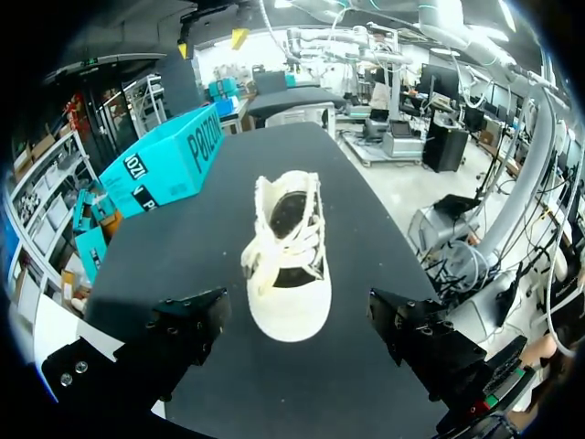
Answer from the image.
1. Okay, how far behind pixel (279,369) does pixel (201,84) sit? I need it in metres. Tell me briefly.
Just about 1.10 metres.
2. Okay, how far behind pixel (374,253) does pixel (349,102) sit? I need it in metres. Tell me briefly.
Just about 2.69 metres.
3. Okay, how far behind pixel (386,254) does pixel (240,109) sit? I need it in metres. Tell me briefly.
Just about 1.02 metres.
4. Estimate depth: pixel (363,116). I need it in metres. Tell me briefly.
Somewhere near 2.81 metres.
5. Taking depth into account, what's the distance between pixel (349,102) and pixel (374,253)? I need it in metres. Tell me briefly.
Approximately 3.64 metres.
